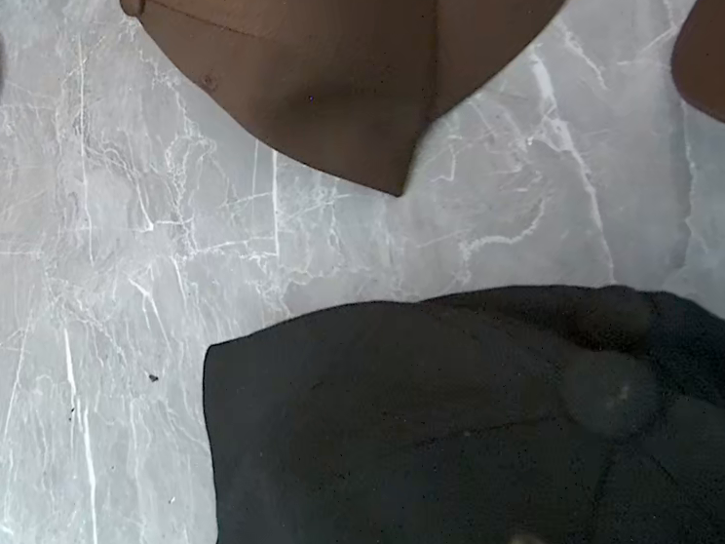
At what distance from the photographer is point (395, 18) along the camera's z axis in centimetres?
30.2

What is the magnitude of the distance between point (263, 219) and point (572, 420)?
0.21 m

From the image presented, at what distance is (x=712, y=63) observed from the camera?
31.4cm

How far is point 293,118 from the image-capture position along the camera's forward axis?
294 mm

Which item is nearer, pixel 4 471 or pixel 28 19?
pixel 4 471

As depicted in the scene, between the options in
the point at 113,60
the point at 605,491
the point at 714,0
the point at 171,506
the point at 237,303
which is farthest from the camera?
the point at 113,60

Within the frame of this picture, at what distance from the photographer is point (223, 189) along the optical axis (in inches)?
13.13

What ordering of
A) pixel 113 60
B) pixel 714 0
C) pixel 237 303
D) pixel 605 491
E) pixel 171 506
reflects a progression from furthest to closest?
1. pixel 113 60
2. pixel 714 0
3. pixel 237 303
4. pixel 171 506
5. pixel 605 491

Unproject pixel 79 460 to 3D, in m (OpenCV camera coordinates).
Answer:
(-0.131, 0.083, 0.292)

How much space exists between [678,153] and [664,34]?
58 mm

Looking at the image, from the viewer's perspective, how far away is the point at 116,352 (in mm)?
308

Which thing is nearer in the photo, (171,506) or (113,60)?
(171,506)

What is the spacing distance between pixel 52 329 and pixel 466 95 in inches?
9.19

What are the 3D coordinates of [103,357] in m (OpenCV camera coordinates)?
(-0.127, 0.040, 0.307)

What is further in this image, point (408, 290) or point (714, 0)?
point (714, 0)

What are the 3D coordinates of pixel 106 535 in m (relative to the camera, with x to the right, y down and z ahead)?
(-0.112, 0.108, 0.280)

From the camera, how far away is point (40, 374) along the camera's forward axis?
30.6 cm

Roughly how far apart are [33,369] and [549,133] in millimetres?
268

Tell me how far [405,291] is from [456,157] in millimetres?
66

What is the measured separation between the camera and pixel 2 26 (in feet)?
1.29

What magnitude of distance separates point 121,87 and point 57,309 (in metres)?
0.13

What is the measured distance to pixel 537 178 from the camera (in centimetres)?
32.2

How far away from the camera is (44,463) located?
29.2 centimetres
